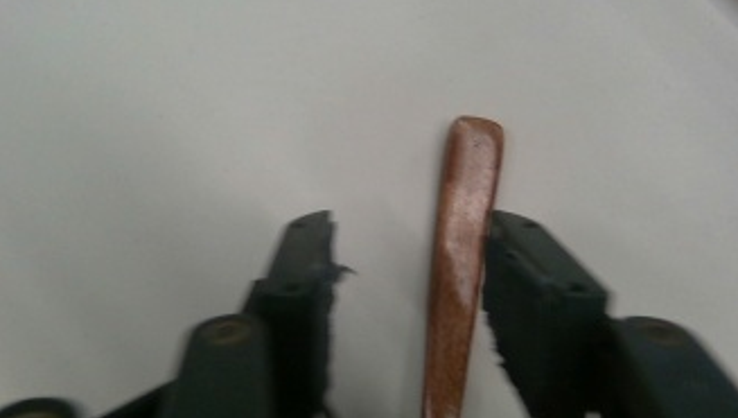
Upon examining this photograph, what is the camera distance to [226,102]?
154 mm

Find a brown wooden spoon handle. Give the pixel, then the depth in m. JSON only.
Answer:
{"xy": [461, 292], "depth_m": 0.138}

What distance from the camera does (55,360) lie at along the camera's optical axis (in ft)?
0.472

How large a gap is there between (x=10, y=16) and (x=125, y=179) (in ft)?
0.235

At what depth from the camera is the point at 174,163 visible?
0.499 ft

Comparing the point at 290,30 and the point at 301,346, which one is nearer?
the point at 301,346

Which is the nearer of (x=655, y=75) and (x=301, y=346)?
(x=301, y=346)

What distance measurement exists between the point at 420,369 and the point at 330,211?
5.2 cm

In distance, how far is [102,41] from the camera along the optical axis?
0.161 meters

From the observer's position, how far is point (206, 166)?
0.497 ft

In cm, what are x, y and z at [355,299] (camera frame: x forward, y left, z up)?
(14.2, 0.4, -2.6)

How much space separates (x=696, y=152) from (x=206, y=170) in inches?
5.75

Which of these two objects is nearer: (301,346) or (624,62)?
(301,346)

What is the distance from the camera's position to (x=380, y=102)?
0.497 feet

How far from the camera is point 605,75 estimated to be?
0.488 ft

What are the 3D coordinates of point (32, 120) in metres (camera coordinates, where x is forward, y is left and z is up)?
(0.157, 0.108, 0.028)

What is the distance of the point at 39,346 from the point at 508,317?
13.8 centimetres

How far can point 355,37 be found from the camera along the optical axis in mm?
156
